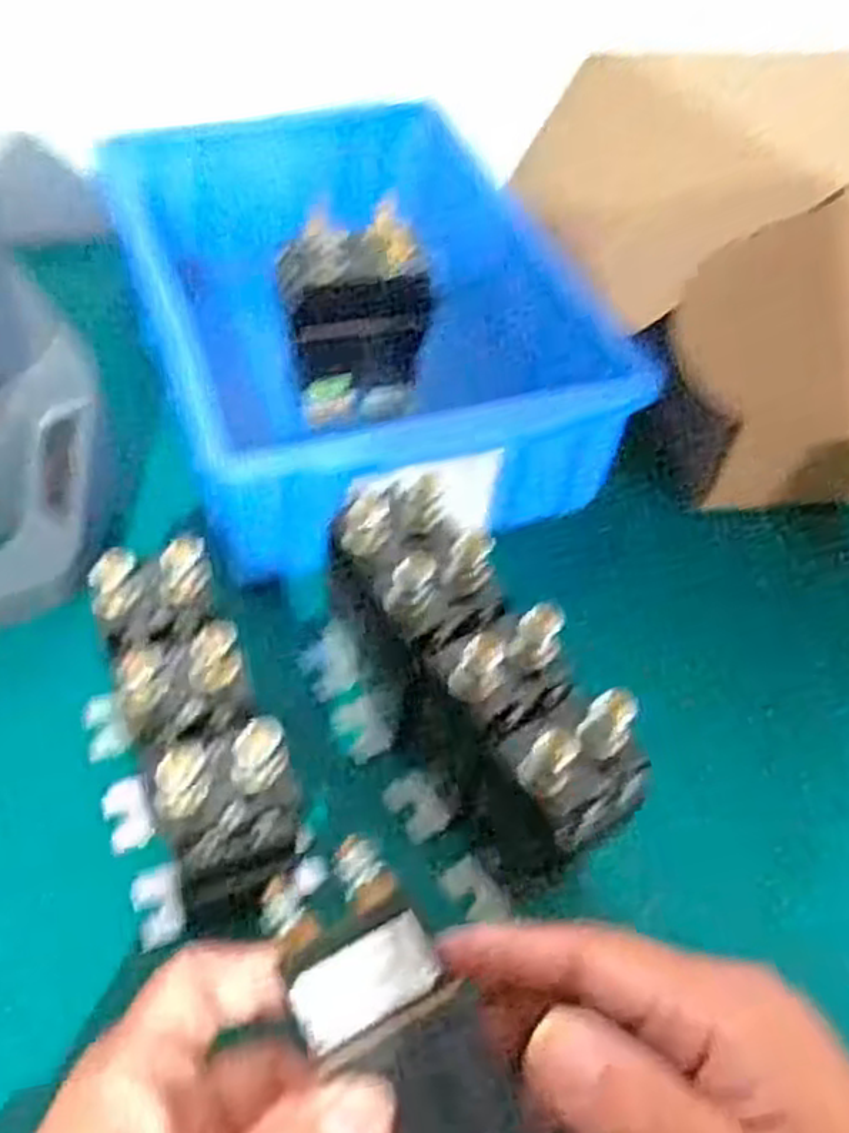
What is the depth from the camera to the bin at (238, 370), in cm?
45.5
